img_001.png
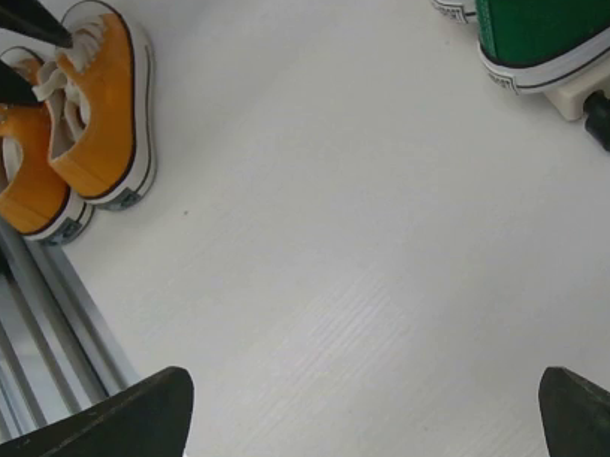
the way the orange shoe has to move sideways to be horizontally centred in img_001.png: right.
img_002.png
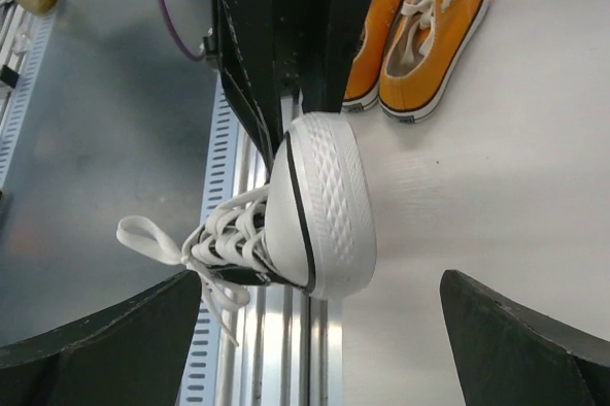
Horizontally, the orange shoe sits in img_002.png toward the right.
